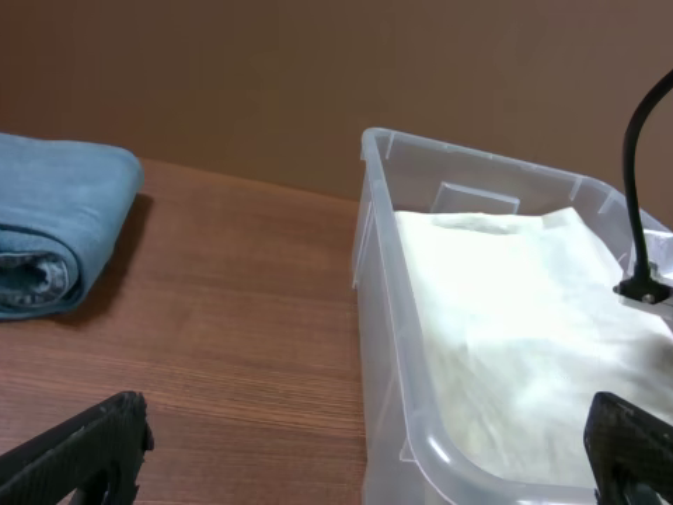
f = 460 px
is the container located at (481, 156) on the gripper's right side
Yes
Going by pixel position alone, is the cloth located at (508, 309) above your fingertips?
Yes
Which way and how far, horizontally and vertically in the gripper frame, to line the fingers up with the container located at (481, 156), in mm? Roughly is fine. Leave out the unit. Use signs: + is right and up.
(+111, -43)
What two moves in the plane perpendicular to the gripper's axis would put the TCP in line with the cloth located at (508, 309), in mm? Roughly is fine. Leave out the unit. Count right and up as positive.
(+110, -129)
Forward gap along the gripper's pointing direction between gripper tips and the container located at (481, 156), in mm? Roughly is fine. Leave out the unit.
389
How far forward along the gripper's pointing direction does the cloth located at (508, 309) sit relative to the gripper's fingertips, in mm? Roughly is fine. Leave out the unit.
239
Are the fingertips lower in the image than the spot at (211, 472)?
No
